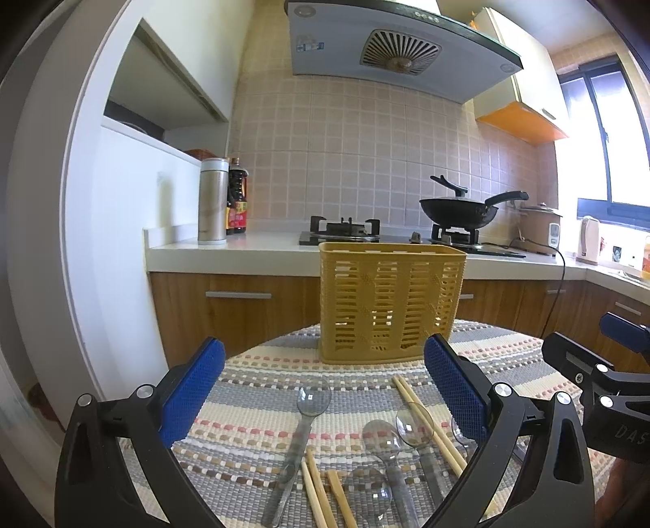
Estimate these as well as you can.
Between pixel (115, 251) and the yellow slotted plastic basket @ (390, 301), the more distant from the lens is pixel (115, 251).
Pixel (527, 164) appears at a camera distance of 1.052 m.
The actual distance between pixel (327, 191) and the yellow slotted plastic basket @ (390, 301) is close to 0.830 m.
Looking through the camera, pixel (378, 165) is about 1.012 m away.
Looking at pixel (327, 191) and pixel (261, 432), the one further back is pixel (327, 191).
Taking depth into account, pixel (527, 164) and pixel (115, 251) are 1.873 m apart.
